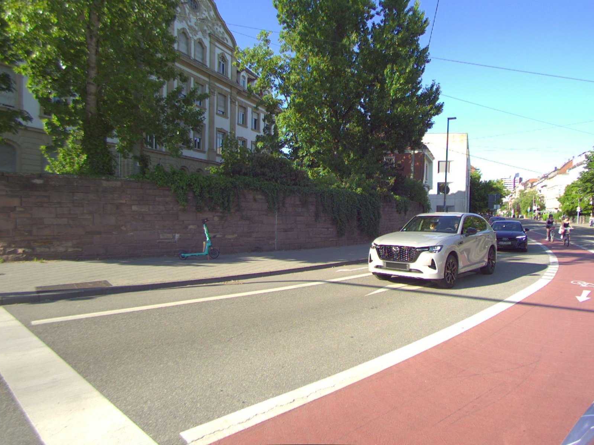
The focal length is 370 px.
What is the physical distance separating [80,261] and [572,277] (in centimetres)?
1303

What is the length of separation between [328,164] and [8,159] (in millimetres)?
20277

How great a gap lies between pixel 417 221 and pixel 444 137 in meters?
53.1

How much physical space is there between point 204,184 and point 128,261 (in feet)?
10.8

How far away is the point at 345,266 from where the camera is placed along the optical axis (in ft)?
37.4

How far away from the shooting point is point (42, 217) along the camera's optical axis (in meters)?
10.5

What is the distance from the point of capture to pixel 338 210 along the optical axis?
16.2 m

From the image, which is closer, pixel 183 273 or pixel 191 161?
pixel 183 273

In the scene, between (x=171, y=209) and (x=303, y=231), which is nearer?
(x=171, y=209)

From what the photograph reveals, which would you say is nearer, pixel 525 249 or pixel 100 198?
pixel 100 198

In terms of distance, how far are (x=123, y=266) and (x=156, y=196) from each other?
2653 millimetres

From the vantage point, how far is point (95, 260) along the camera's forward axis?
34.6 ft

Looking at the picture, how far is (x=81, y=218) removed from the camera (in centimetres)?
1084

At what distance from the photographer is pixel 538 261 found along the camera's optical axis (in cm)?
1218

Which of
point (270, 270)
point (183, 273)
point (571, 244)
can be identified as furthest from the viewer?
point (571, 244)

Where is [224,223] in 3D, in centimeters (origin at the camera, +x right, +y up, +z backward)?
(-252, -1, -1290)

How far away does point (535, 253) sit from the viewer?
14921 mm

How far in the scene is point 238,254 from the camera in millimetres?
12666

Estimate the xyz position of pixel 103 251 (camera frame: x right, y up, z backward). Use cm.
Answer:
(-573, -82, -1113)

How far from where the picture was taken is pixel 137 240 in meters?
11.5

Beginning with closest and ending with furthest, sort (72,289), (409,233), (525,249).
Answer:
(72,289)
(409,233)
(525,249)

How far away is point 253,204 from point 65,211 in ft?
18.8

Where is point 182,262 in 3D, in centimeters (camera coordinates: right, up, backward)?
(-326, -110, -1071)
